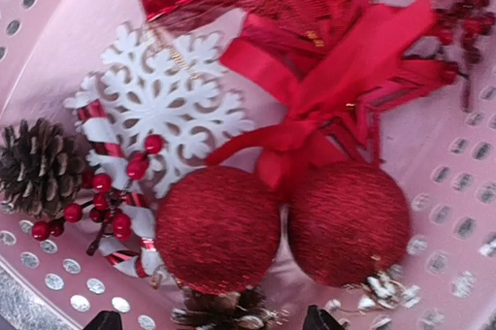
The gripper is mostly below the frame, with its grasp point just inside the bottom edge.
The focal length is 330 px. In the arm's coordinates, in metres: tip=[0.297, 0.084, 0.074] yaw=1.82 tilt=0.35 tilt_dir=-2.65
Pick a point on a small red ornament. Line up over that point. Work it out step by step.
Small red ornament: at (348, 232)
Where the gripper would land: (217, 300)
Error right in the picture ≈ 0.045 m
Error up in the picture ≈ 0.026 m
Picture right, in the arm's axes = (cos(yaw), sin(yaw)) = (cos(1.82), sin(1.82)) = (-0.247, 0.969)
Picture up, in the arm's axes = (-sin(yaw), cos(yaw)) = (-0.969, -0.247)
Move = error right × picture right + error up × picture up = 0.045 × (-0.247, 0.969) + 0.026 × (-0.969, -0.247) = (-0.036, 0.037) m
Goal = tip + move = (0.297, 0.084) + (-0.036, 0.037) = (0.261, 0.121) m
Distance to move = √((-0.036)² + 0.037²) = 0.052 m
Lined up to begin with (within 0.02 m)? 0.052 ≥ 0.02, so no
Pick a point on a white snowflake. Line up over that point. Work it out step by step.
White snowflake: at (163, 90)
Where the gripper would land: (217, 300)
Error right in the picture ≈ -0.026 m
Error up in the picture ≈ 0.077 m
Picture right, in the arm's axes = (cos(yaw), sin(yaw)) = (cos(1.82), sin(1.82)) = (-0.247, 0.969)
Picture up, in the arm's axes = (-sin(yaw), cos(yaw)) = (-0.969, -0.247)
Move = error right × picture right + error up × picture up = -0.026 × (-0.247, 0.969) + 0.077 × (-0.969, -0.247) = (-0.068, -0.044) m
Goal = tip + move = (0.297, 0.084) + (-0.068, -0.044) = (0.229, 0.040) m
Distance to move = √((-0.068)² + (-0.044)²) = 0.081 m
Lined up to begin with (within 0.02 m)? 0.081 ≥ 0.02, so no
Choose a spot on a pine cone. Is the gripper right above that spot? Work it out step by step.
Pine cone: at (38, 169)
Where the gripper would land: (217, 300)
Error right in the picture ≈ -0.072 m
Error up in the picture ≈ 0.045 m
Picture right, in the arm's axes = (cos(yaw), sin(yaw)) = (cos(1.82), sin(1.82)) = (-0.247, 0.969)
Picture up, in the arm's axes = (-sin(yaw), cos(yaw)) = (-0.969, -0.247)
Move = error right × picture right + error up × picture up = -0.072 × (-0.247, 0.969) + 0.045 × (-0.969, -0.247) = (-0.026, -0.081) m
Goal = tip + move = (0.297, 0.084) + (-0.026, -0.081) = (0.271, 0.003) m
Distance to move = √((-0.026)² + (-0.081)²) = 0.085 m
Lined up (within 0.02 m)? 0.085 ≥ 0.02, so no
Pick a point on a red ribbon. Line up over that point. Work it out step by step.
Red ribbon: at (366, 59)
Where the gripper would land: (217, 300)
Error right in the picture ≈ 0.060 m
Error up in the picture ≈ 0.089 m
Picture right, in the arm's axes = (cos(yaw), sin(yaw)) = (cos(1.82), sin(1.82)) = (-0.247, 0.969)
Picture up, in the arm's axes = (-sin(yaw), cos(yaw)) = (-0.969, -0.247)
Move = error right × picture right + error up × picture up = 0.060 × (-0.247, 0.969) + 0.089 × (-0.969, -0.247) = (-0.101, 0.036) m
Goal = tip + move = (0.297, 0.084) + (-0.101, 0.036) = (0.196, 0.120) m
Distance to move = √((-0.101)² + 0.036²) = 0.107 m
Lined up to begin with (within 0.02 m)? 0.107 ≥ 0.02, so no
